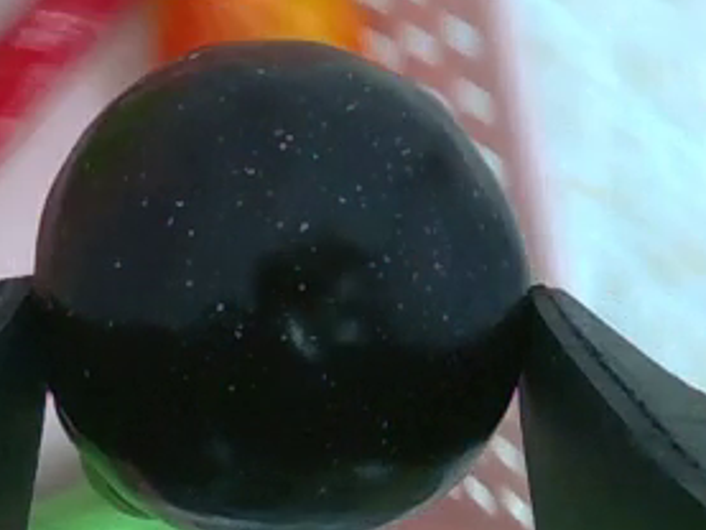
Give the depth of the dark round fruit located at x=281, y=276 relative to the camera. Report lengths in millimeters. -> The depth is 117 mm.
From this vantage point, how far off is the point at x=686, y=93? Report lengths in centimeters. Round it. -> 38 cm or so.
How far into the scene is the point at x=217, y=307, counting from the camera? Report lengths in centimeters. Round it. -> Looks like 12 cm.
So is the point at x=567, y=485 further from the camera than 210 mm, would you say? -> No.
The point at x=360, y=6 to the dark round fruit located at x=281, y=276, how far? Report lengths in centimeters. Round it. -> It's about 17 cm.
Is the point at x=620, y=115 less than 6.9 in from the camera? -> No.
